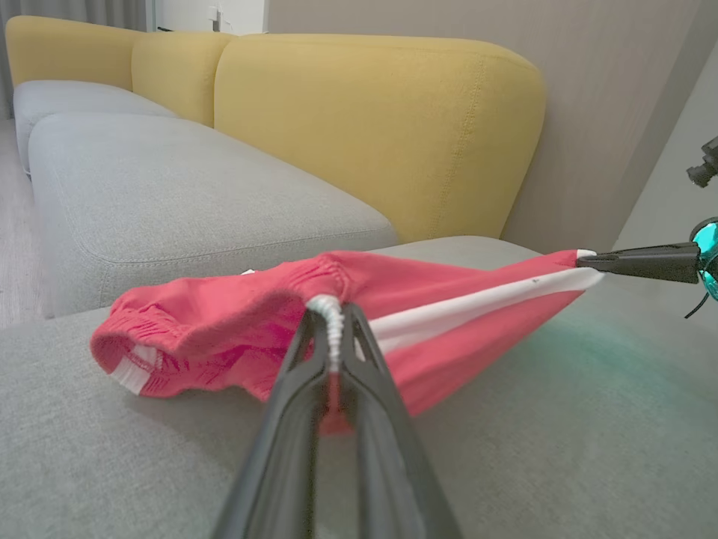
From the viewpoint of this photo, the yellow backrest located at (x=376, y=126) is 80.0 centimetres away.
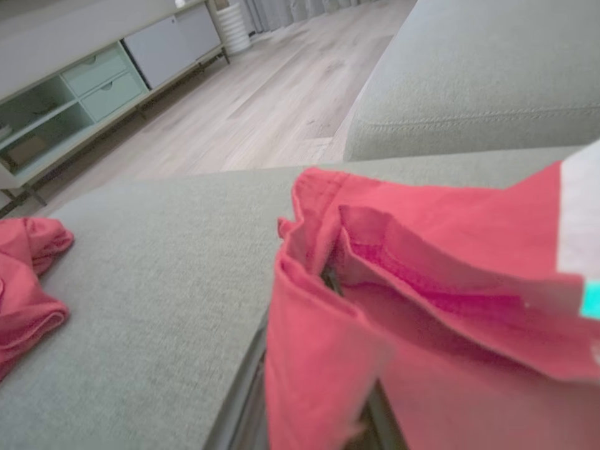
From the viewpoint of this photo, the low cabinet located at (x=60, y=106) is 167.0 centimetres away.
